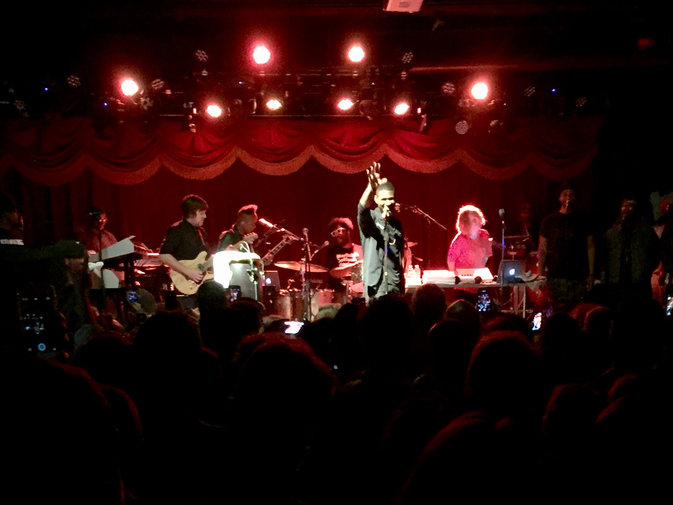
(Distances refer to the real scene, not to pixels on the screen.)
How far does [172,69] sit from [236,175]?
2.68 meters

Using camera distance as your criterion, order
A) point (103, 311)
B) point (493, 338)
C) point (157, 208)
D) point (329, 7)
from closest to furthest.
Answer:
point (493, 338), point (103, 311), point (329, 7), point (157, 208)

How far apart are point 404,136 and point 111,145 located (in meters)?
4.36

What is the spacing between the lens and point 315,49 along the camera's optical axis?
9.76 metres

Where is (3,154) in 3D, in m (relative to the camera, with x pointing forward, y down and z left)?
(9.49, -1.38, 4.71)

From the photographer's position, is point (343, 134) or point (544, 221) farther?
point (343, 134)

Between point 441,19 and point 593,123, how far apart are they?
108 inches

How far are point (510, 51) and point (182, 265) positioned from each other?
18.8 ft

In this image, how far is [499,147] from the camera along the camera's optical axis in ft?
32.8

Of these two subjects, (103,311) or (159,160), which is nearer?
(103,311)

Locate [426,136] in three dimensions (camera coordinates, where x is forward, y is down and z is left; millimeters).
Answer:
(10004, -1759, -1369)

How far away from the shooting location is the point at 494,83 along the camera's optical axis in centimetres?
942

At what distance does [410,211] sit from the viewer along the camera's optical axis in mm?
12138

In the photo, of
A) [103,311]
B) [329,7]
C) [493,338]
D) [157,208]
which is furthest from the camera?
[157,208]

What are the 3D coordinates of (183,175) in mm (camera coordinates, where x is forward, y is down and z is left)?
(10118, -1175, 2329)

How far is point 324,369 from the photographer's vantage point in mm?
2277

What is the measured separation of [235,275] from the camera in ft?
26.1

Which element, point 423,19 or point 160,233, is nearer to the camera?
point 423,19

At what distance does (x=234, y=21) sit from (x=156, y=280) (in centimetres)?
390

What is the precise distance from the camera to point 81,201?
1176 cm

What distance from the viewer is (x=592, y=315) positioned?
3.76m

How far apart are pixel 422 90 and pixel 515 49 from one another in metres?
1.50

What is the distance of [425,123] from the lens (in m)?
9.88
